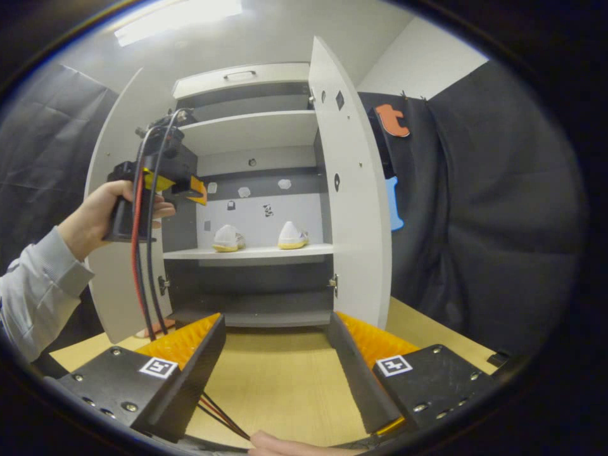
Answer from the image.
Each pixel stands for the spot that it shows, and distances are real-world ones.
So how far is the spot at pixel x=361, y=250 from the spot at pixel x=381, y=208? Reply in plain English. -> Somewhere around 96 mm.
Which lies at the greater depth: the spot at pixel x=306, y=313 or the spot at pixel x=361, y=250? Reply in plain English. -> The spot at pixel x=306, y=313 sits farther back.
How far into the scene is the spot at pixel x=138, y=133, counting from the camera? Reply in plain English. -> It's roughly 322 mm from the lens.
